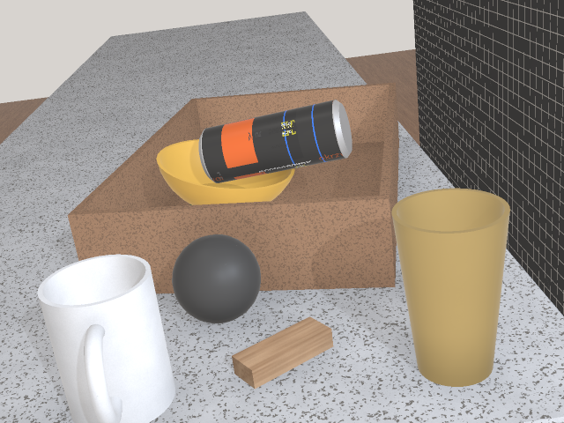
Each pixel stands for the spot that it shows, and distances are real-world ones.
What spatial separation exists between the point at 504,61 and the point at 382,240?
108.5 cm

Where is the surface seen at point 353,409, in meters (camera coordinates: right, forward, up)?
(0.043, 0.438, -0.119)

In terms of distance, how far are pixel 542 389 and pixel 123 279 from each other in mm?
270

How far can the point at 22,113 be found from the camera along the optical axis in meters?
4.612

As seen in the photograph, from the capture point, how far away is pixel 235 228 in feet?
1.879

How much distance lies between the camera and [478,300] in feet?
1.374

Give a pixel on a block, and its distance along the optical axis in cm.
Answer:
(282,352), 47.9 cm

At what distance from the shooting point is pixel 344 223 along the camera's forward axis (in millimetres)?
556

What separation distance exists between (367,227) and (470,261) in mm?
156

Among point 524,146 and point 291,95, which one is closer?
point 291,95

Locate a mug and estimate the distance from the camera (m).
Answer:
(118,334), 0.422 m

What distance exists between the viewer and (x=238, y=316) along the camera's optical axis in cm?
53.8

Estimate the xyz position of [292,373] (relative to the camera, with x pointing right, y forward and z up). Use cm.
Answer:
(0.7, 48.0, -10.7)

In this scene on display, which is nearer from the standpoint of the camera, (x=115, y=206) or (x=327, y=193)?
(x=115, y=206)

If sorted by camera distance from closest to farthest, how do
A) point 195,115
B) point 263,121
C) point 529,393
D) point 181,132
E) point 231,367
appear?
point 529,393 → point 231,367 → point 263,121 → point 181,132 → point 195,115

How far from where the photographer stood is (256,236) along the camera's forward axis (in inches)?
22.54

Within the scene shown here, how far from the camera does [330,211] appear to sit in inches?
21.82

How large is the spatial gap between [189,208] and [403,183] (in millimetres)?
288

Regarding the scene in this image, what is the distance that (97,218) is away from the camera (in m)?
0.588
